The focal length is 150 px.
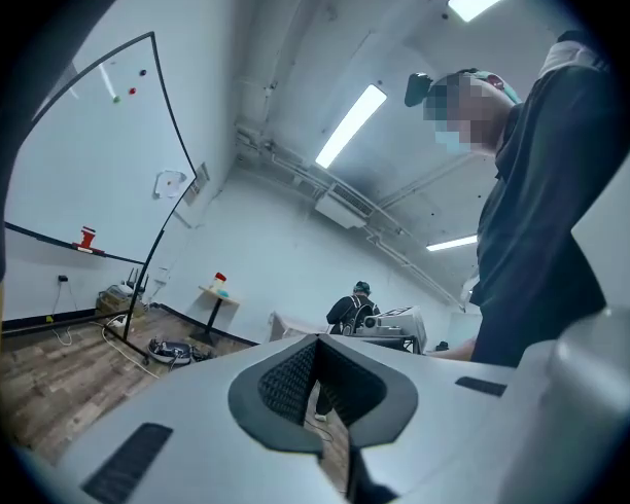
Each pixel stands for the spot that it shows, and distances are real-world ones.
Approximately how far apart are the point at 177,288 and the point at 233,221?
148.4cm

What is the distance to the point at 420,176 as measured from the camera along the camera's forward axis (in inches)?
78.12

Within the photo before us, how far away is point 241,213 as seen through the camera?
8.611 ft

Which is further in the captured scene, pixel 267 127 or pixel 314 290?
pixel 314 290

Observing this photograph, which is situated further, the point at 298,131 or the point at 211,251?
the point at 211,251

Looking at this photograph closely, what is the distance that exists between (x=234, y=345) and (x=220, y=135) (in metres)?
3.121

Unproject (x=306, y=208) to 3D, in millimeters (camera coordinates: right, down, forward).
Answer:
(-181, -907, 3152)

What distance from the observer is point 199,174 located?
1.696 meters

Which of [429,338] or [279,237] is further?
[429,338]

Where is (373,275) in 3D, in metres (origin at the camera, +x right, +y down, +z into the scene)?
(1.406, 0.556, 3.597)

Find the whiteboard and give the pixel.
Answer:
(78, 147)

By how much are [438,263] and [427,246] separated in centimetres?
197.1

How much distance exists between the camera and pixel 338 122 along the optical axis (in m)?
1.654

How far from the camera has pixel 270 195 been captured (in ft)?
9.460

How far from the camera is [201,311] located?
2.128 meters

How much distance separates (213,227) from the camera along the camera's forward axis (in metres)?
2.401

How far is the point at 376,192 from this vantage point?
2.685m

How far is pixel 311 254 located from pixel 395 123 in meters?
2.507
